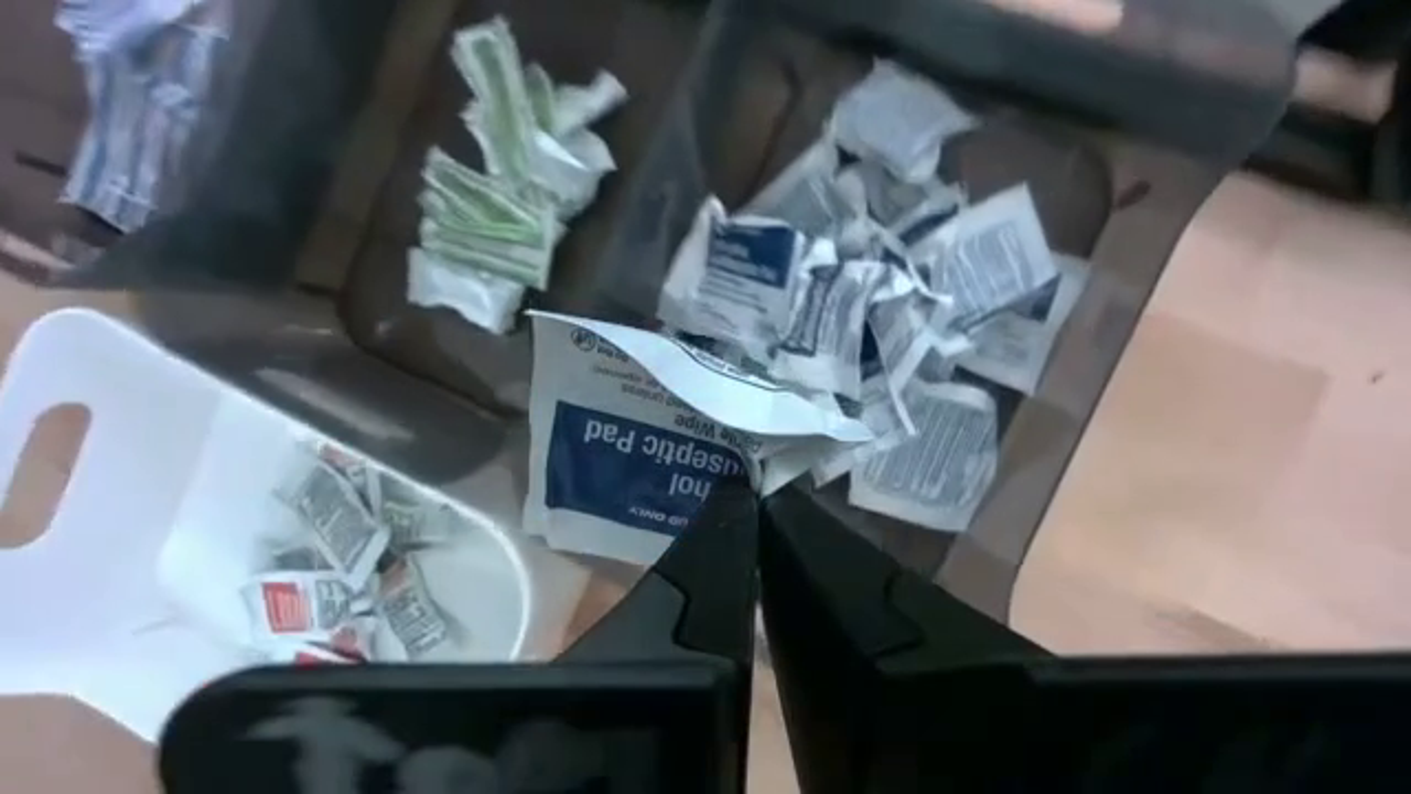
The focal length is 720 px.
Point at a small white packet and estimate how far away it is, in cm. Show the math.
Position in the image: (894, 120)
Opposite edges: (853, 86), (939, 158)
Size in pixels = sqrt((939 - 853)**2 + (158 - 86)**2) = 112 px
Actual size ~ 3.9 cm
Distance from the camera = focal length * actual size / size in pixels = 720 * 3.9 / 112 = 25.1 cm
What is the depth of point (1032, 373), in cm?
23.8
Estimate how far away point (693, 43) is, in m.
0.267
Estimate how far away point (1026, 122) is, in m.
0.247
